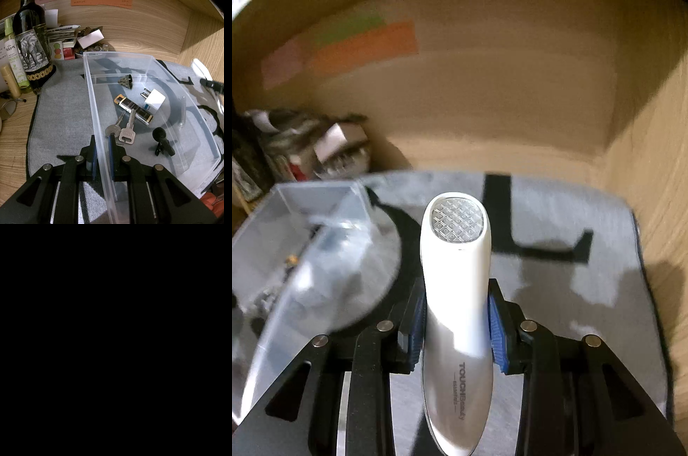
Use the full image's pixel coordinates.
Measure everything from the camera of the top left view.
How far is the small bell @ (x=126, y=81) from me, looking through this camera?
About 0.222 metres from the camera.

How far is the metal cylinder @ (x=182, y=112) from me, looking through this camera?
About 0.160 metres from the camera.

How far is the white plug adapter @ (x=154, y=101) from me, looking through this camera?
About 0.181 metres from the camera.

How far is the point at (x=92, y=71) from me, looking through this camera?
About 0.214 metres from the camera.

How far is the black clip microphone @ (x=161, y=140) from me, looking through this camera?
About 0.132 metres from the camera.

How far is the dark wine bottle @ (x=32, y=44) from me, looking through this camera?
About 0.119 metres from the camera.

